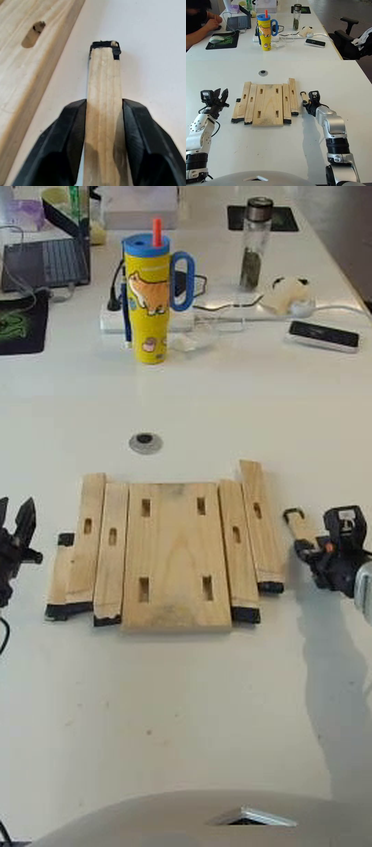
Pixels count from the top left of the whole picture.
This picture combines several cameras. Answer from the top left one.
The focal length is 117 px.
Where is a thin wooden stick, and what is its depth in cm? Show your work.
Pixel: (103, 88)
Edges: (86, 113), (122, 113)
Apparent size = 122 - 86 = 36 px
Physical size ≈ 2.7 cm
Depth = focal length * physical size / apparent size = 117 * 2.7 / 36 = 8.8 cm
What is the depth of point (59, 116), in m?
0.07
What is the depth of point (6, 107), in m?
0.08
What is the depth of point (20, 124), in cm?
8.5
